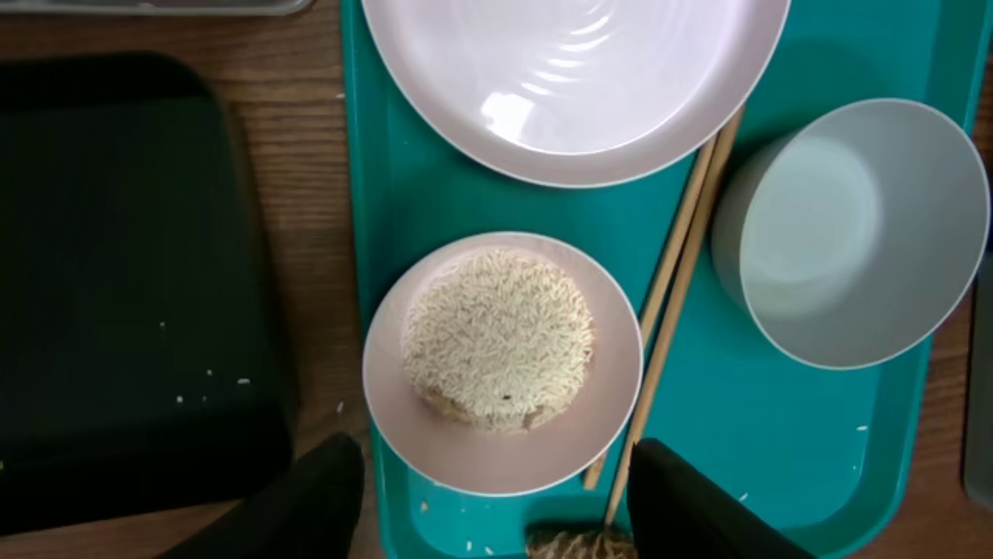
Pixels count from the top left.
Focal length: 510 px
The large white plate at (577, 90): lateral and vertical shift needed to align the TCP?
3.7 centimeters to the right, then 4.9 centimeters up
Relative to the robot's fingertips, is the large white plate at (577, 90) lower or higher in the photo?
higher
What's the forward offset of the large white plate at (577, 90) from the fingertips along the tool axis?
17.8 centimeters
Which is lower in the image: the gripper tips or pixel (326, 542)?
pixel (326, 542)
